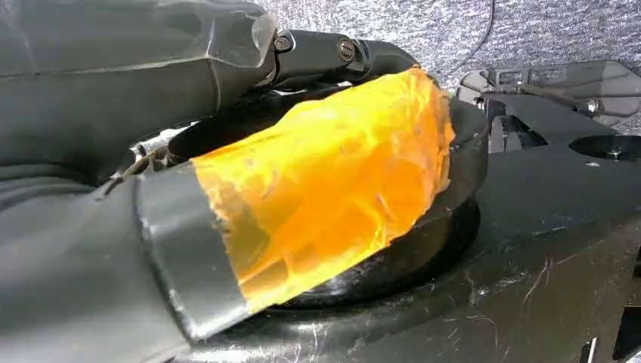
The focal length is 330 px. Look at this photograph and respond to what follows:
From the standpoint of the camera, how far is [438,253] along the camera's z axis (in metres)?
0.08

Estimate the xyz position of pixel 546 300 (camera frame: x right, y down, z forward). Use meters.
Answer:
(0.062, 0.033, 0.091)

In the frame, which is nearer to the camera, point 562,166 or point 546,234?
point 546,234

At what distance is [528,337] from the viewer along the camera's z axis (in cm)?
9.2

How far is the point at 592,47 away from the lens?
0.26 metres

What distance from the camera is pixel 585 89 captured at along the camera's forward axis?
0.883 feet

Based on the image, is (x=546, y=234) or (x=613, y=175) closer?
(x=546, y=234)

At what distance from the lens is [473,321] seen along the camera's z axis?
0.273 ft

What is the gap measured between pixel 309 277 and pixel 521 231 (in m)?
0.07

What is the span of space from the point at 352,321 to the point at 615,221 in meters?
0.09

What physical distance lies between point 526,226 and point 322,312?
2.52 inches

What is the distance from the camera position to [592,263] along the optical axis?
0.09 metres

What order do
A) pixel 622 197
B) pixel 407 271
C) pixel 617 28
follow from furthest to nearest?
pixel 617 28, pixel 622 197, pixel 407 271

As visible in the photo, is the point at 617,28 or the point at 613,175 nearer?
the point at 613,175

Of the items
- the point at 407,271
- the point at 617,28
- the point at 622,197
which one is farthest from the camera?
the point at 617,28

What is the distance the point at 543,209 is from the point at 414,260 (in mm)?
53

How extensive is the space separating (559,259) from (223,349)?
9.2cm

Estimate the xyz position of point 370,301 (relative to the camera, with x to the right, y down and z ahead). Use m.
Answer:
(0.010, 0.028, 0.077)

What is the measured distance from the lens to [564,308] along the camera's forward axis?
9.5 centimetres

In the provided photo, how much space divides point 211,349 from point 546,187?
0.12 meters

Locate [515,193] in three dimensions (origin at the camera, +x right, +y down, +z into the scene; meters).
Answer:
(0.066, 0.004, 0.111)

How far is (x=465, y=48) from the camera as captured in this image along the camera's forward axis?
31.5 centimetres

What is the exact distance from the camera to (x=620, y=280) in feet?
0.34
